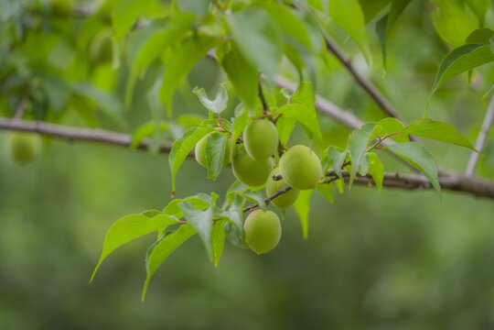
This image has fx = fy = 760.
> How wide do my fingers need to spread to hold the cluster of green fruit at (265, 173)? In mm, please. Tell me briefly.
Around 90 millimeters, I'd say.
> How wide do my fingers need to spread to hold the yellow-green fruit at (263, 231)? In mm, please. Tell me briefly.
Around 28 millimeters, I'd say.
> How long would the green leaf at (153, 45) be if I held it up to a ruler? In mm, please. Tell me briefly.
close to 72 millimeters
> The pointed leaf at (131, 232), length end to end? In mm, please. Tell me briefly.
Somewhere around 71 millimeters.
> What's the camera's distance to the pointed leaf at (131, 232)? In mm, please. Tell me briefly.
Close to 560 millimeters.
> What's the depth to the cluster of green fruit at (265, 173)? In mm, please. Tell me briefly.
Estimated at 590 millimeters.
